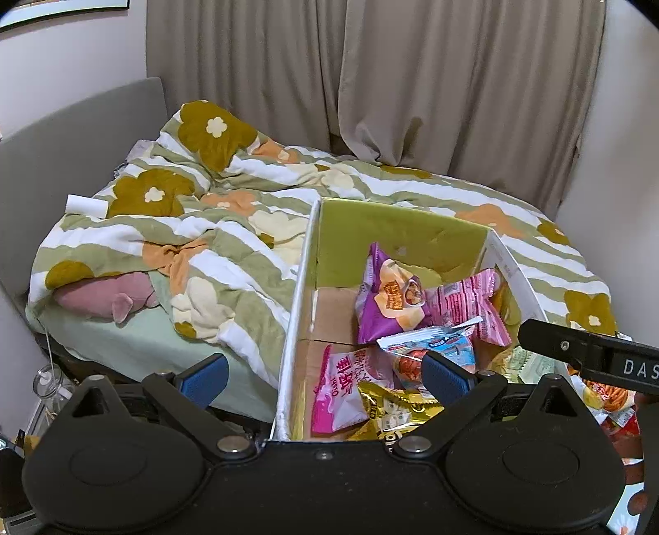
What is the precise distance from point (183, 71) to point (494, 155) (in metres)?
1.514

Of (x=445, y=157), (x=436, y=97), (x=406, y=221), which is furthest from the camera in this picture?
(x=445, y=157)

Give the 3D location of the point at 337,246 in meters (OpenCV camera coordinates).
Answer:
(0.016, -0.048, 0.377)

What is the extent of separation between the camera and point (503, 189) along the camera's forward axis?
127.5cm

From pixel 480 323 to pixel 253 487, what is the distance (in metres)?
0.324

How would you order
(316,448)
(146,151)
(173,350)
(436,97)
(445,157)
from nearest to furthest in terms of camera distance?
(316,448) → (173,350) → (146,151) → (436,97) → (445,157)

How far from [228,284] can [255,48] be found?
3.609ft

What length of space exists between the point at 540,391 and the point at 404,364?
0.583ft

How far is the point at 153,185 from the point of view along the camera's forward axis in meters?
0.798

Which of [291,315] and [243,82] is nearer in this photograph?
[291,315]

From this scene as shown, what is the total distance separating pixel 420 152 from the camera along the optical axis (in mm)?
1225

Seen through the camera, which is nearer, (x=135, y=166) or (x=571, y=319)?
(x=571, y=319)

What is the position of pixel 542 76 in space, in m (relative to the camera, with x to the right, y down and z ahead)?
(0.966, -0.931, 0.847)

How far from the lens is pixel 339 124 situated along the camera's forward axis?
1.093m

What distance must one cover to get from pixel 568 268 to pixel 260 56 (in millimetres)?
1478

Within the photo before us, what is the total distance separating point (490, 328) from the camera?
306 millimetres

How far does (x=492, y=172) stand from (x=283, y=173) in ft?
3.297

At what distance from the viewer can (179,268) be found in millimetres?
633

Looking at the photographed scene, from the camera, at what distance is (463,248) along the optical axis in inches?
15.10

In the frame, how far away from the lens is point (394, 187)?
41.48 inches

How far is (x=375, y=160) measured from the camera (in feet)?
4.016

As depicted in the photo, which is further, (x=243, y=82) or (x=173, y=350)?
(x=243, y=82)

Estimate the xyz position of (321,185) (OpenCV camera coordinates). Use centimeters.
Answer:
(-1.3, -33.6, 98.5)
